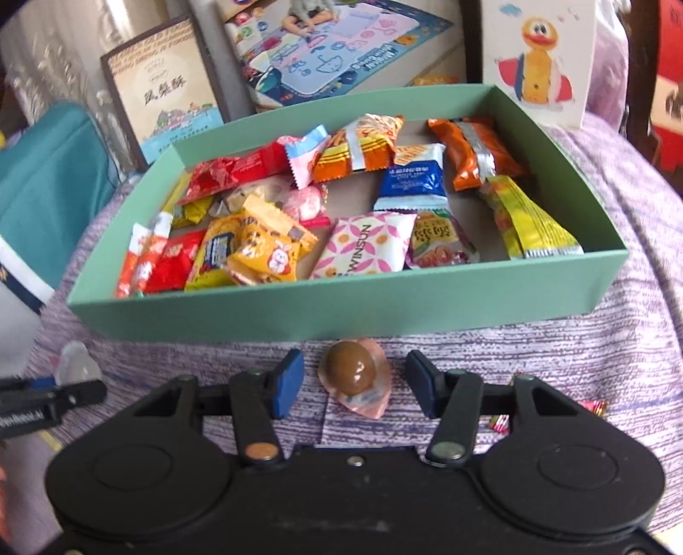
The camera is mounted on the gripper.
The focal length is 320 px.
i need the depth for the point at (465, 86)
A: 93 cm
B: 14 cm
C: 26 cm
D: 49 cm
C
Estimate depth: the point at (428, 130).
A: 30 cm
B: 20 cm
C: 46 cm
A
In terms of distance from the camera, by what margin does the point at (173, 126) exceed the point at (372, 95)?
A: 11 cm
B: 23 cm
C: 45 cm
A
Checking: how far is the point at (173, 126) from the point at (293, 155)?
A: 13 cm
B: 20 cm
C: 31 cm
C
